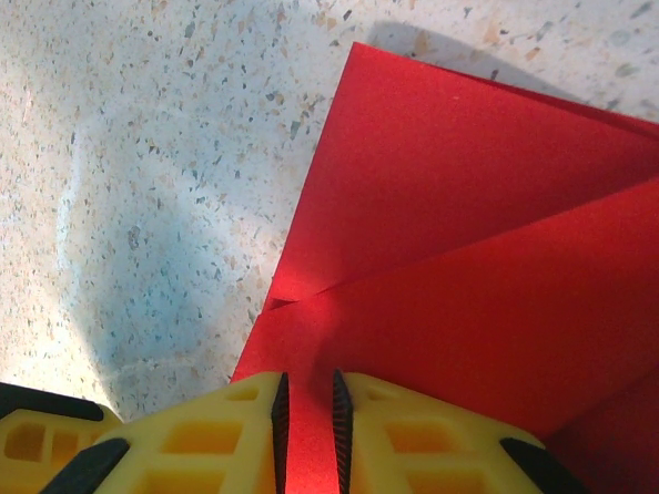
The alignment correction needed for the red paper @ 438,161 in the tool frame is 1 in to the right and 2 in up.
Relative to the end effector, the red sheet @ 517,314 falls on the right.
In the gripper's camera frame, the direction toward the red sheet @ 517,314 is up.
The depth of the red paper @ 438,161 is 3 in.
